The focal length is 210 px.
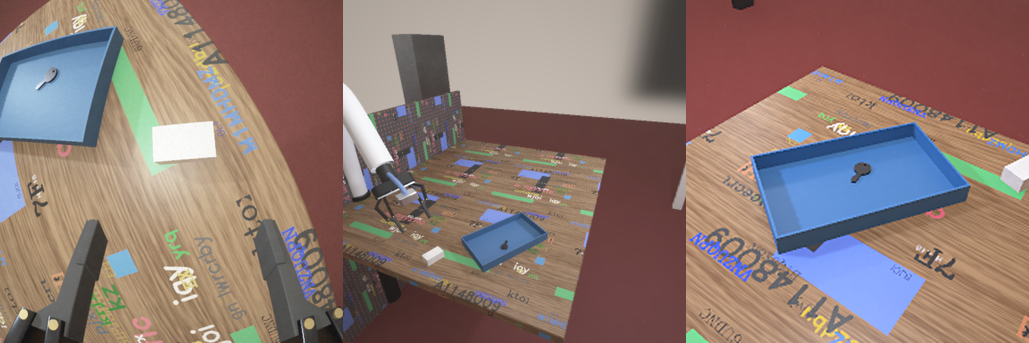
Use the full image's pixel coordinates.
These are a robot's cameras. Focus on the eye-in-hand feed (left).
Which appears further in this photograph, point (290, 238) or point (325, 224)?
point (325, 224)

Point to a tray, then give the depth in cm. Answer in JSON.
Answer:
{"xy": [56, 97], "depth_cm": 24.0}

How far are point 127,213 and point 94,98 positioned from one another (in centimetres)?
12.6

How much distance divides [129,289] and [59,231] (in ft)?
0.355

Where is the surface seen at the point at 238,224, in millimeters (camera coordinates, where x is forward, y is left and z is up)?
(190, -64, -51)

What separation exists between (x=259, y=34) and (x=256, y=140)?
1032mm

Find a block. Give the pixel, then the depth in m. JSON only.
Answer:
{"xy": [184, 143], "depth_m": 0.184}

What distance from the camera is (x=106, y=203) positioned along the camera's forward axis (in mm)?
215

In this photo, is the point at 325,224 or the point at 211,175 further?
the point at 325,224

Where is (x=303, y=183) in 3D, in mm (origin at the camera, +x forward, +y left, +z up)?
(771, -564, -51)

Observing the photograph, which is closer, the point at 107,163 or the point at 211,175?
the point at 211,175

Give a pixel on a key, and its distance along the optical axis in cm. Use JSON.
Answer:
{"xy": [48, 77], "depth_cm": 24.3}

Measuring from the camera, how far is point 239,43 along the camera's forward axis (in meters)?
0.876

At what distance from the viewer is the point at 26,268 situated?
0.756 feet

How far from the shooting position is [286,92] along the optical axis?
2.679 feet

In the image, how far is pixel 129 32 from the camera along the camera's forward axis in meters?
0.234

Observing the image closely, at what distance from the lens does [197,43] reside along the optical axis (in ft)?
0.706

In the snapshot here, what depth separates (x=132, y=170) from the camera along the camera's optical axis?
0.213m

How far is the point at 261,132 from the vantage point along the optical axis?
0.636ft

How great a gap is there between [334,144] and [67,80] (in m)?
1.032
